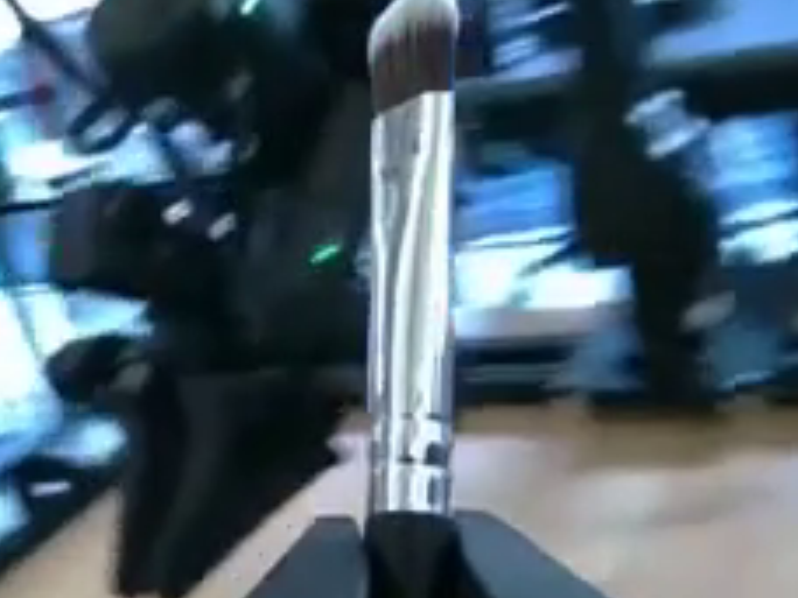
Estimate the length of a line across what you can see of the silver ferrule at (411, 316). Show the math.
Actual size ≈ 3.7 cm
Edges: (411, 103), (411, 508)
Apparent size = 508 − 103 = 405 px
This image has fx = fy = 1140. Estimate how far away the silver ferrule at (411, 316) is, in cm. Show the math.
Distance from the camera = focal length × actual size / apparent size = 1140 × 3.7 / 405 = 10.4 cm
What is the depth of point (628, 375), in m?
0.719
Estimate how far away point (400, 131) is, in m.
0.105
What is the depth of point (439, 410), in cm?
10.0
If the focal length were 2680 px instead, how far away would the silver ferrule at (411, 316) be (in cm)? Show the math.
Distance from the camera = focal length × actual size / apparent size = 2680 × 3.7 / 405 = 24.5 cm
